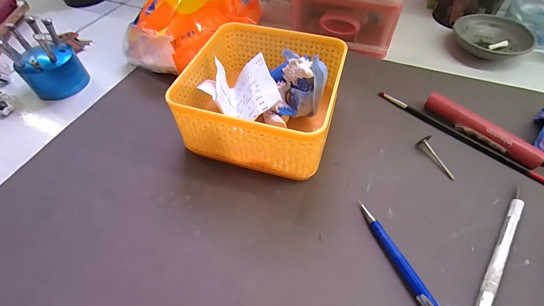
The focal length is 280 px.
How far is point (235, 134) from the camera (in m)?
0.231
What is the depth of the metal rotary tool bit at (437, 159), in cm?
25.2
